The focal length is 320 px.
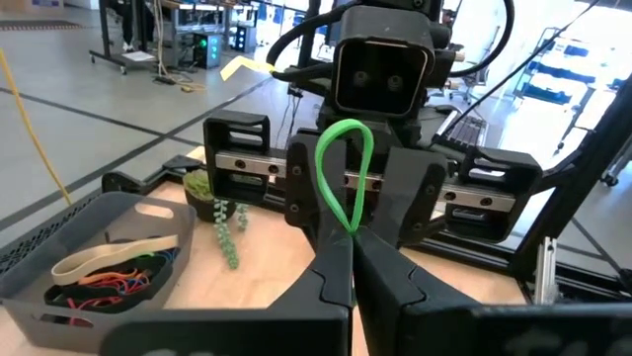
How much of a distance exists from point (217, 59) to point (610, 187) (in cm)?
541.6

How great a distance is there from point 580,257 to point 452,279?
98.26 inches

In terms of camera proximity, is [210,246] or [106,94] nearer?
[210,246]

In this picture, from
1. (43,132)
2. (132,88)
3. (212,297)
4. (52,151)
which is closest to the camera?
(212,297)

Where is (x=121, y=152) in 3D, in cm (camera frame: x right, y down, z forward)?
(-141.0, -20.4, 227.6)

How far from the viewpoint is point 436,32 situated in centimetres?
17.4

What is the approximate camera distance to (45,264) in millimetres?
378

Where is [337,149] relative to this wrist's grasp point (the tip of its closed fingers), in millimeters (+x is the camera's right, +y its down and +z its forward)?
(-1, -35, 50)

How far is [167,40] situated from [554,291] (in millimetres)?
4769

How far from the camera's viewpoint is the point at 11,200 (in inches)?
65.55

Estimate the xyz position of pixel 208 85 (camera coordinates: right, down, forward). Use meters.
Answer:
(-1.371, -1.195, 3.984)

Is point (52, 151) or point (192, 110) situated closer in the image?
point (52, 151)

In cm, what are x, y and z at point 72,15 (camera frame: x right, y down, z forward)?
(-382.8, -258.0, 492.3)

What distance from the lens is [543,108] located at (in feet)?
14.50

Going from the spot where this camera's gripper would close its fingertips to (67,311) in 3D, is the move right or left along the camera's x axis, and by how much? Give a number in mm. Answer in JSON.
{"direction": "left", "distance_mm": 249}

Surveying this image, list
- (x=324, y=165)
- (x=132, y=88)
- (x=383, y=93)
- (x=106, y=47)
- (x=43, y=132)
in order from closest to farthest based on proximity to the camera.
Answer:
(x=324, y=165)
(x=383, y=93)
(x=43, y=132)
(x=132, y=88)
(x=106, y=47)

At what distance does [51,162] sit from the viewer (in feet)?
6.60

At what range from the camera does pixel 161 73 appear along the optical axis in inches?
155.75

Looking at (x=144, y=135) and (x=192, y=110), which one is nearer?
(x=144, y=135)

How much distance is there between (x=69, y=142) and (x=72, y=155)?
19.6cm

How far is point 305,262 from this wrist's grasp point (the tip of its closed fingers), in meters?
0.44

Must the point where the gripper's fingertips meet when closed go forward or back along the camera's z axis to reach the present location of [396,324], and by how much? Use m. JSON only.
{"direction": "back", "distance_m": 0.048}

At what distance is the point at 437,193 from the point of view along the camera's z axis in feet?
0.53

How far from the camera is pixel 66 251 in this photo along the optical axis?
1.357ft

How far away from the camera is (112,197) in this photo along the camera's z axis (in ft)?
1.50

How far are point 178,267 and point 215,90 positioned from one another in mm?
3811

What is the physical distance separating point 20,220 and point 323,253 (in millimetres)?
2094
